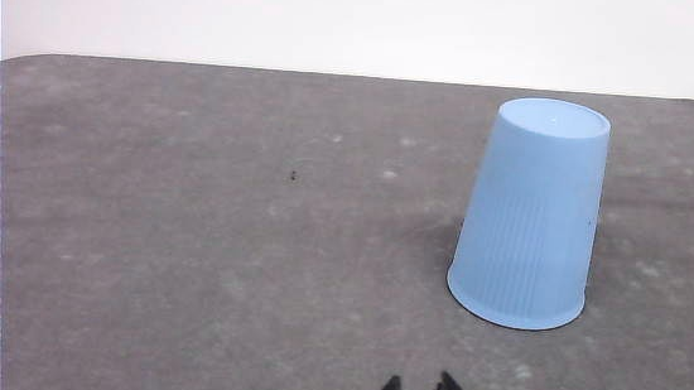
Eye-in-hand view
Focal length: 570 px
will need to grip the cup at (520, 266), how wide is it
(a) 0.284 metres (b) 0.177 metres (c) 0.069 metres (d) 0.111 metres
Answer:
c
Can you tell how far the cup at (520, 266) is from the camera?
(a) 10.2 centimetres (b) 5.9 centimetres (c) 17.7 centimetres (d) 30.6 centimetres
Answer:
d
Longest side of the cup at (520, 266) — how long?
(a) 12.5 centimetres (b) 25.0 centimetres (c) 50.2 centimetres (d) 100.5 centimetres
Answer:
a
